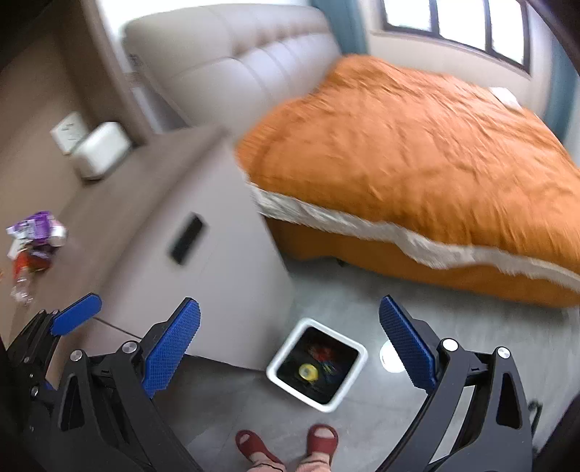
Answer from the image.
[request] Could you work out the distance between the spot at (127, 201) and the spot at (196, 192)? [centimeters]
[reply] The distance is about 10.3 cm.
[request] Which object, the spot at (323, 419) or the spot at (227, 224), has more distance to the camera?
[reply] It's the spot at (323, 419).
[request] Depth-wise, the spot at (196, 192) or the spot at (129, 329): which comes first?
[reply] The spot at (129, 329) is in front.
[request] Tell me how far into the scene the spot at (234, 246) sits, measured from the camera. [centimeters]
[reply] I'd say 42.2 cm.
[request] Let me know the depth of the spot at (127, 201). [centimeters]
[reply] I'd estimate 23.3 cm.
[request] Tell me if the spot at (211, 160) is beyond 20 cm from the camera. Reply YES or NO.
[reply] YES
